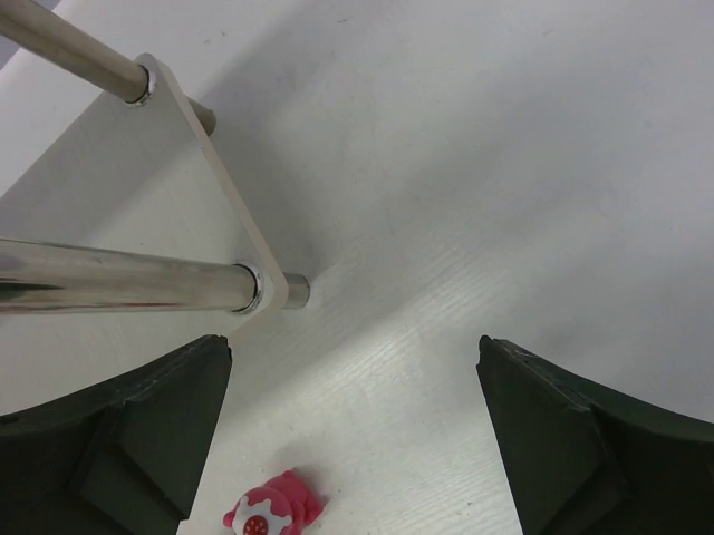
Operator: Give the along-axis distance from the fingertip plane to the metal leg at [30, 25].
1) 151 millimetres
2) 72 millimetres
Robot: 1
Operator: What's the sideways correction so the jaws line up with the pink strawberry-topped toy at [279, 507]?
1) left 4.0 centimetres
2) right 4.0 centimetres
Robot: 1
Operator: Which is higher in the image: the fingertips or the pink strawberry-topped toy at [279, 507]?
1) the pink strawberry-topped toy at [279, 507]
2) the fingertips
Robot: 2
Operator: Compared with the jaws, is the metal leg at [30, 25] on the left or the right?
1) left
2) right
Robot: 1
